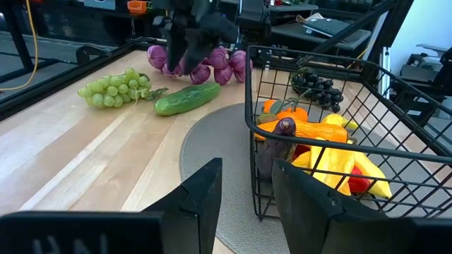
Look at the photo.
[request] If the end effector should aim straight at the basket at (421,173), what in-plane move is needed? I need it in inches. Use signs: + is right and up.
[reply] 11.1, -5.0
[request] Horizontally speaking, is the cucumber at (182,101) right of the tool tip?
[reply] No.
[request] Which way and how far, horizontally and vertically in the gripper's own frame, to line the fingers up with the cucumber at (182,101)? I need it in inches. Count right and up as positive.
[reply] -3.8, -1.6
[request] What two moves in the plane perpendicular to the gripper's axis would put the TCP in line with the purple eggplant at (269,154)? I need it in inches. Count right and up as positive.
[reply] 1.5, -2.4
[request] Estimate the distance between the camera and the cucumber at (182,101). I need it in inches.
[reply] 16.7
